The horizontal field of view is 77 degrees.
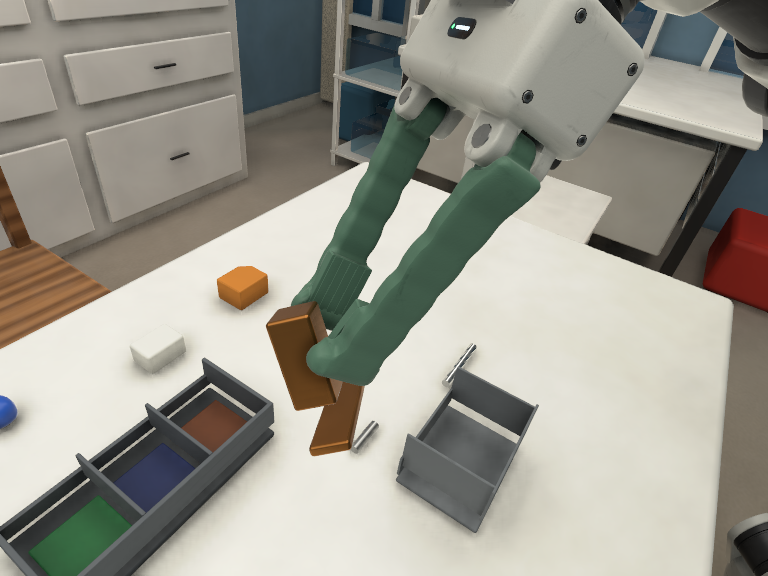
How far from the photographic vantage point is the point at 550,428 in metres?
0.624

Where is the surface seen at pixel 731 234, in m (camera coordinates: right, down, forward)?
(1.550, -0.239, 2.159)

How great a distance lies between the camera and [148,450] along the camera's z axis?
53.0cm

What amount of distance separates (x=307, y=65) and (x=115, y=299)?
3189 millimetres

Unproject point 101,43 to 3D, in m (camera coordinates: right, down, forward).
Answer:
(-1.016, -0.879, 1.740)

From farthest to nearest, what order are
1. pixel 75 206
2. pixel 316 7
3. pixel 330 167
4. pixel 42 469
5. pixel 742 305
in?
1. pixel 316 7
2. pixel 330 167
3. pixel 742 305
4. pixel 75 206
5. pixel 42 469

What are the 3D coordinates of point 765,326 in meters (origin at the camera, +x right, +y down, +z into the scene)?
(1.646, 0.166, 2.088)

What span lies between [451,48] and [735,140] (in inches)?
73.08

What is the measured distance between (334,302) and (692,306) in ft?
2.770

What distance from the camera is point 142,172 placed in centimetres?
206.1

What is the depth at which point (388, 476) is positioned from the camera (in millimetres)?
547

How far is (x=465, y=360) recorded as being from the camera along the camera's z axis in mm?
689

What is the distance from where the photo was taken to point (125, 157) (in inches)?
77.48

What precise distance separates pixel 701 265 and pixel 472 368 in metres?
2.289

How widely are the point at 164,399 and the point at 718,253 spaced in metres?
2.446

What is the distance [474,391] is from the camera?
57.8 centimetres

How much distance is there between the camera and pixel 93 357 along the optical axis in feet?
2.085

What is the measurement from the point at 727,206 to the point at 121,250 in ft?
10.048

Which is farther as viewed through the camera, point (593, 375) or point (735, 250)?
point (735, 250)

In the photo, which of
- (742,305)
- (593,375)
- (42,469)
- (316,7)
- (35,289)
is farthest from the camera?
(316,7)

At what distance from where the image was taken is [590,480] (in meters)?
0.570

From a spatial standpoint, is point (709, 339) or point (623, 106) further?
point (623, 106)

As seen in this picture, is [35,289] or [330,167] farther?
[330,167]
